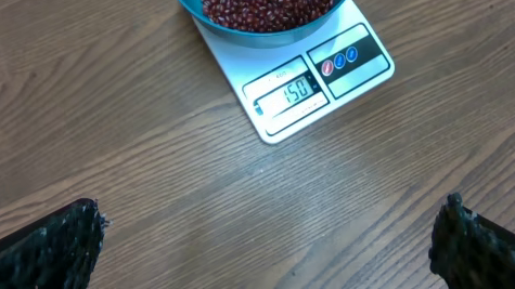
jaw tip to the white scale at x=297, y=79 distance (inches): 10.0
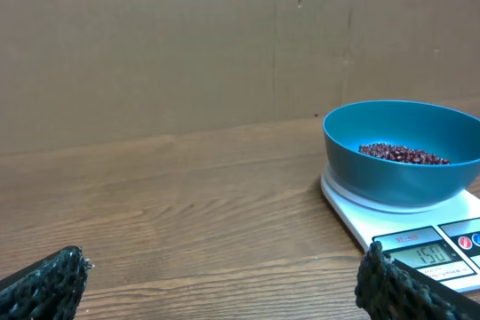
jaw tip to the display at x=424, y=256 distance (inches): 10.3
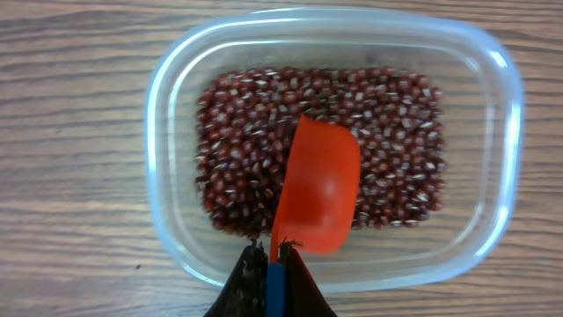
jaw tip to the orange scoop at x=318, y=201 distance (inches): 1.4
